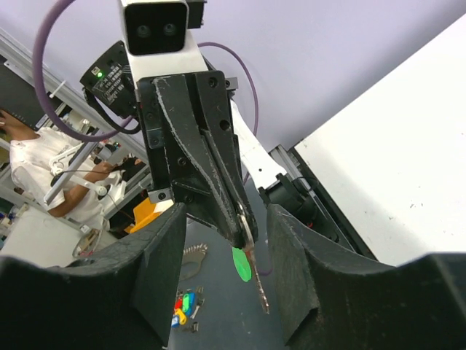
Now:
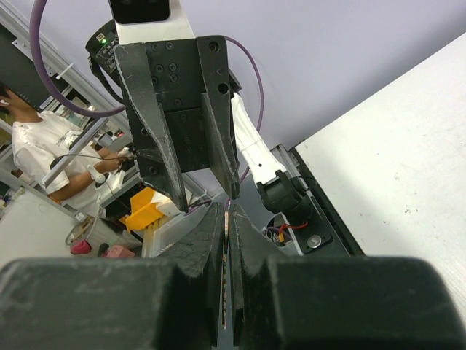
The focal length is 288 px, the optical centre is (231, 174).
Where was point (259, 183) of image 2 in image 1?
[261, 188]
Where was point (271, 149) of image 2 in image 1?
[270, 151]
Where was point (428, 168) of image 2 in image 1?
[430, 160]
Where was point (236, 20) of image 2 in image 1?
[225, 25]
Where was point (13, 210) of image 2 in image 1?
[18, 227]
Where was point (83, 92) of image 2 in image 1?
[77, 108]
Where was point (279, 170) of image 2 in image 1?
[279, 174]
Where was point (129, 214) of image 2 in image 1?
[133, 223]
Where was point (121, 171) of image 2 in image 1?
[123, 182]
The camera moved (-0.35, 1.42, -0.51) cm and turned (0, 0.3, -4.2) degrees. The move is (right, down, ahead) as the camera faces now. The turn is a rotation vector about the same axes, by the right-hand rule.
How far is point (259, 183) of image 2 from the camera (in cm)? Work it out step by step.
Match in image 1: (261, 188)
Lens distortion: small
Without the rotation = (261, 188) rotated by (0, -0.3, 4.2) degrees = (258, 190)
Disparity in y = 190 - 183 = 7 px, too small to triangulate
Estimated depth ≈ 58.8 cm
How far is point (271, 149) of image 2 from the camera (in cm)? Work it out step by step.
Match in image 1: (270, 151)
Lens distortion: small
Without the rotation = (270, 151) rotated by (0, -0.3, 4.2) degrees = (270, 154)
Disparity in y = 154 - 149 = 5 px, too small to triangulate
Estimated depth ≈ 90.4 cm
